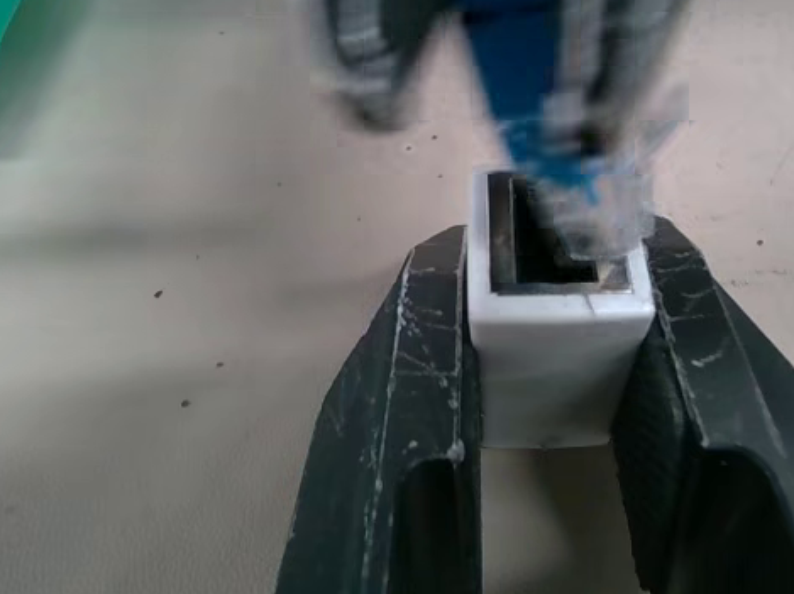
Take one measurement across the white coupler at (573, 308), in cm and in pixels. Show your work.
Real size: about 1.9 cm
Endpoints: (468, 308), (654, 308)
Apparent size = 654 - 468 = 186 px
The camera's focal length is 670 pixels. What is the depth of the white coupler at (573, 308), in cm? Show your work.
Depth = focal length * real size / apparent size = 670 * 1.9 / 186 = 6.8 cm
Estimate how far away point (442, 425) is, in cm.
6.1
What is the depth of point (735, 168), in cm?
11.2
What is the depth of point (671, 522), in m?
0.064
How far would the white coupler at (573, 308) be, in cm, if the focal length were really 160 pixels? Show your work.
Depth = focal length * real size / apparent size = 160 * 1.9 / 186 = 1.6 cm
